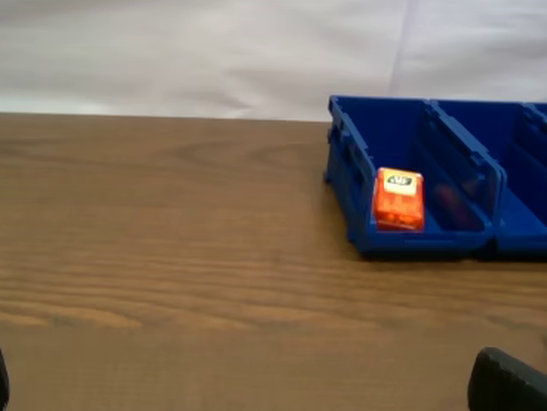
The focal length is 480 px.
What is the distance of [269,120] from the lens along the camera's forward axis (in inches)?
24.44

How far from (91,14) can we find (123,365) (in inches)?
16.49

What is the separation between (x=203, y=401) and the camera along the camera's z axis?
277mm

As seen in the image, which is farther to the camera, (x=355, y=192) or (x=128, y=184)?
(x=128, y=184)

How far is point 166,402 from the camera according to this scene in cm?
27.3

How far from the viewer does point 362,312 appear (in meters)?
0.351

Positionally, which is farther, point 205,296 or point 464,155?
point 464,155

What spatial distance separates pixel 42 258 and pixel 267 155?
269 mm

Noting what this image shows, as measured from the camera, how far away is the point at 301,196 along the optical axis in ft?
1.557

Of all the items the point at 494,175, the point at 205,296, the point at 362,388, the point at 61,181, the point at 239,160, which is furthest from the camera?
the point at 239,160

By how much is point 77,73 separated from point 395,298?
0.451 meters

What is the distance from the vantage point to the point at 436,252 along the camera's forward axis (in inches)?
15.94

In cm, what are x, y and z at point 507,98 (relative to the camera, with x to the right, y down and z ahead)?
(29.5, -13.6, 63.4)

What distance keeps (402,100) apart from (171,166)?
0.796 ft

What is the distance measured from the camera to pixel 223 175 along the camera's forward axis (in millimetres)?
495

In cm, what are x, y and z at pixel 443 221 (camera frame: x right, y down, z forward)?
(14.6, 1.4, 43.2)

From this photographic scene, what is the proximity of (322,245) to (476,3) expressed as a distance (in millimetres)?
355

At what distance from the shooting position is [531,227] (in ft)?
1.495

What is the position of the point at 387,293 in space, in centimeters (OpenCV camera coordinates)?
(8.4, 6.5, 37.0)

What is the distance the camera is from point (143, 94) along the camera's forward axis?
589 millimetres

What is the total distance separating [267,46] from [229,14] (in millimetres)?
59

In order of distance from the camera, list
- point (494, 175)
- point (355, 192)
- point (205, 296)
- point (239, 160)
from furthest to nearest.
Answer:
point (239, 160)
point (355, 192)
point (494, 175)
point (205, 296)
